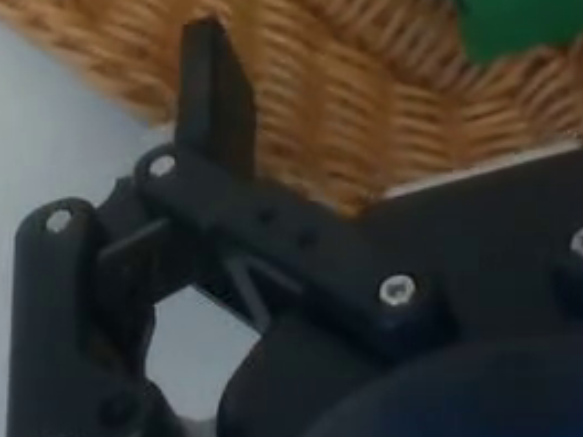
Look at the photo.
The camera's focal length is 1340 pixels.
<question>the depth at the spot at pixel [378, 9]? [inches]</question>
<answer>13.9in.</answer>
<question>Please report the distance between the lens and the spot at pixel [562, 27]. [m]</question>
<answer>0.299m.</answer>
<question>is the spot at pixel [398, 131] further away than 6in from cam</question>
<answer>Yes.</answer>
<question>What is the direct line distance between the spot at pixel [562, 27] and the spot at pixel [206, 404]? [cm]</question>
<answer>20.3cm.</answer>
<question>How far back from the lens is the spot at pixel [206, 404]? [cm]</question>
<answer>44.9cm.</answer>
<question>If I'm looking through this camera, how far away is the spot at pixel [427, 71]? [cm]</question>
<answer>36.4cm.</answer>
